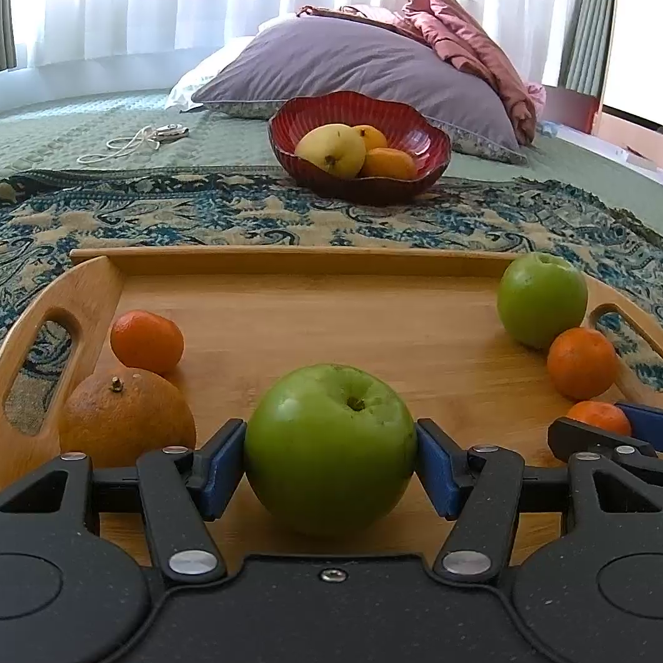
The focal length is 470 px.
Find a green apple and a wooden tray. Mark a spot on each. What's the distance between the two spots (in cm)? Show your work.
Green apple: at (329, 440), depth ≈ 12.0 cm
Wooden tray: at (413, 317), depth ≈ 28.5 cm
Gap across the image ≈ 5.9 cm
Depth gap = 28.5 − 12.0 = 16.5 cm
Straight-line distance = √(gap across the image² + depth gap²) = √(5.9² + 16.5²) = 17.5 cm
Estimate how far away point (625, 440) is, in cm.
14.7
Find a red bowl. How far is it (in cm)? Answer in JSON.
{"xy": [405, 127], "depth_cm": 56.6}
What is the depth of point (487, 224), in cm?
45.2
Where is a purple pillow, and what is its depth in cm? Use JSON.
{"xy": [305, 54], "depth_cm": 85.3}
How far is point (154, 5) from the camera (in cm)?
121.4
